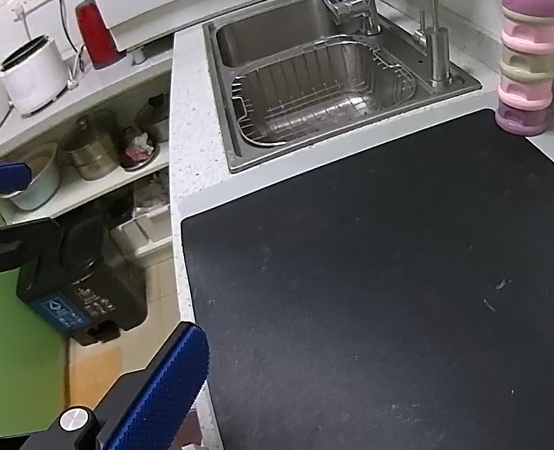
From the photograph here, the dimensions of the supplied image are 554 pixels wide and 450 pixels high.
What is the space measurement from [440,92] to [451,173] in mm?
182

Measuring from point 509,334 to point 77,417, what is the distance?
34.2 centimetres

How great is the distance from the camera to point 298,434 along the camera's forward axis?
0.320m

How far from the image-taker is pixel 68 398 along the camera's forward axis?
140.5 cm

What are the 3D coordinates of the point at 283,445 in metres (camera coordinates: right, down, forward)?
(-0.004, 0.180, 0.317)

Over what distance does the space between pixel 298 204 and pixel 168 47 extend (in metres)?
0.960

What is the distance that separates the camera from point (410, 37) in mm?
732

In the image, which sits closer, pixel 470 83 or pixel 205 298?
pixel 205 298

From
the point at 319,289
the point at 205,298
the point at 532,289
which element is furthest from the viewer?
the point at 205,298

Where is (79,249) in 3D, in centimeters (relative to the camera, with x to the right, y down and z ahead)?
(-69.8, 8.8, 136.8)

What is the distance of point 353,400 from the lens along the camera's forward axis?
0.326m

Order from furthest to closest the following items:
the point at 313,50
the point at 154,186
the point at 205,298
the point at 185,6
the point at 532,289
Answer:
1. the point at 154,186
2. the point at 185,6
3. the point at 313,50
4. the point at 205,298
5. the point at 532,289

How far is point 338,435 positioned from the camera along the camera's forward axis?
310mm

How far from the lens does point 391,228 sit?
0.437 m

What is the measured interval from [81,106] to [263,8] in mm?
632

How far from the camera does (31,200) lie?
147.2cm

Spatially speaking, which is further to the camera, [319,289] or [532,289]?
[319,289]

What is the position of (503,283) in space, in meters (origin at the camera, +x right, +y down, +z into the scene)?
(0.207, 0.056, 0.351)

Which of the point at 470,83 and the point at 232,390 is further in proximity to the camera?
the point at 470,83

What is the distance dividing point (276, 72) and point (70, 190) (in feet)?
3.550

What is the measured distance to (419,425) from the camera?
293 mm

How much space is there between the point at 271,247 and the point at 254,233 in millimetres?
32

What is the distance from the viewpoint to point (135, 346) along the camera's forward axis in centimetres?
149.0
